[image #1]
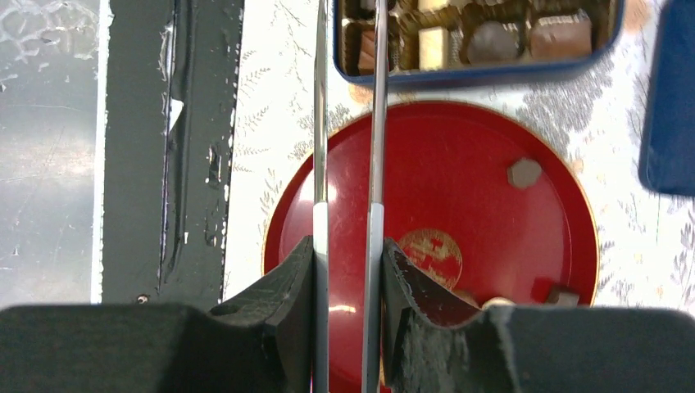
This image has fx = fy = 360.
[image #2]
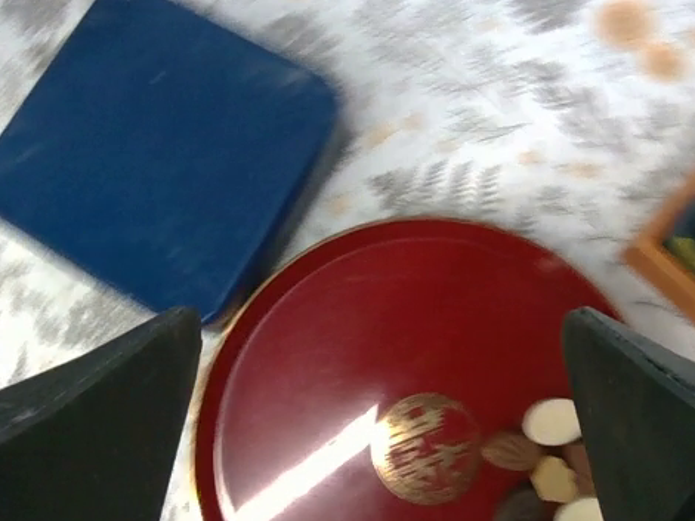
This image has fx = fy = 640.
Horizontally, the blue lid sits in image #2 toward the left.
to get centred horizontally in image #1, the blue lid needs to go left.
